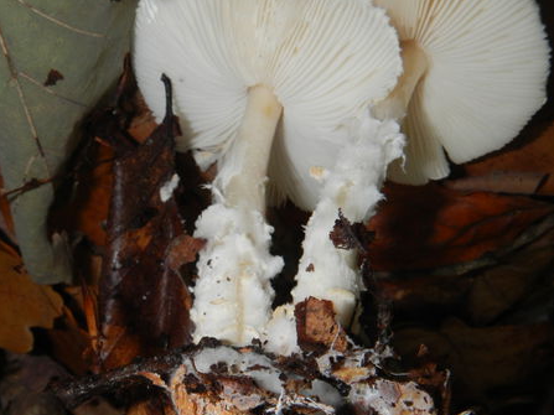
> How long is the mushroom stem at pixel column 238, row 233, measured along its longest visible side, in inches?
2.5 inches, roughly.
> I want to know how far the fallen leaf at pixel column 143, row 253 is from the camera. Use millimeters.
167 millimeters.
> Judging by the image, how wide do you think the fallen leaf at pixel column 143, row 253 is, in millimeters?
Something like 25 millimeters.
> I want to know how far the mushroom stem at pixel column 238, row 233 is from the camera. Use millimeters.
Depth: 147 millimeters.
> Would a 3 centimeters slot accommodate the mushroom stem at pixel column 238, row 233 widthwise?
Yes.
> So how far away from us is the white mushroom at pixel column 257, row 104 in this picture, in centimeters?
15.7 centimeters.
